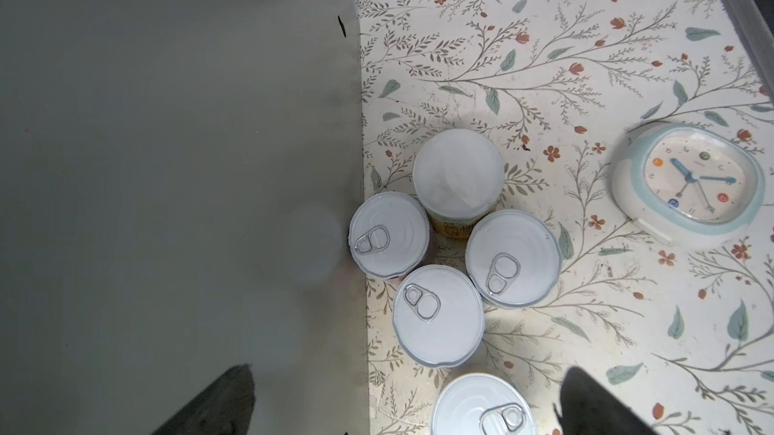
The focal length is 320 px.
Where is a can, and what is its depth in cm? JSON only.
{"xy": [458, 166], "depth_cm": 26.3}
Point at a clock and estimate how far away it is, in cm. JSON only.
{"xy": [689, 184], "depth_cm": 27.6}
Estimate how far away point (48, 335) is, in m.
0.081
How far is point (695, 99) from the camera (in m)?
0.324
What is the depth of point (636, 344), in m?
0.271
